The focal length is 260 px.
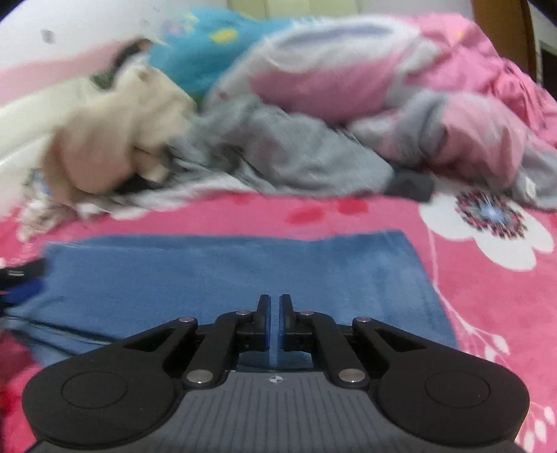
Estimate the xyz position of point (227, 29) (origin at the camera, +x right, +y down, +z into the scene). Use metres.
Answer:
(-0.117, -0.503, 0.466)

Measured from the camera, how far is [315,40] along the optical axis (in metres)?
0.384

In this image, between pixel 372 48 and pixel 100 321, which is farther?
pixel 372 48

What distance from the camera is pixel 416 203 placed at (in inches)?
13.43

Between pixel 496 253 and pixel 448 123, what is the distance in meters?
0.194

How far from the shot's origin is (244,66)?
1.405 feet

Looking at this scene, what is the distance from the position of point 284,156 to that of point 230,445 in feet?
1.313

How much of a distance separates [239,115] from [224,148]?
0.068 meters

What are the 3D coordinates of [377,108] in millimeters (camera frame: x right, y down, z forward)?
(198, -257, 435)

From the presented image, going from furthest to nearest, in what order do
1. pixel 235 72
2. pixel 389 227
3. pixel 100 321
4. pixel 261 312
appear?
1. pixel 235 72
2. pixel 389 227
3. pixel 100 321
4. pixel 261 312

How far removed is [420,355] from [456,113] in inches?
15.22

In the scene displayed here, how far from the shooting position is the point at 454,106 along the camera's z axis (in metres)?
0.288

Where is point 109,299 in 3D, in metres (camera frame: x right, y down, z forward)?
(-0.156, 0.056, 0.203)

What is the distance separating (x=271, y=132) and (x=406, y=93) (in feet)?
0.973

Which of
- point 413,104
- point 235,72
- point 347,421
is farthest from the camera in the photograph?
point 235,72

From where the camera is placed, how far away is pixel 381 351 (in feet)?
0.219

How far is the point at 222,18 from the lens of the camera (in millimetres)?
499

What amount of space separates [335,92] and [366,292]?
15.10 inches

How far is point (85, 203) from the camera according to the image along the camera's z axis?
415 millimetres

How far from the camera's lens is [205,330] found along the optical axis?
0.087 m

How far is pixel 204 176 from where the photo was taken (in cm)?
44.3

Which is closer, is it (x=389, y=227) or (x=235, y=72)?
(x=389, y=227)
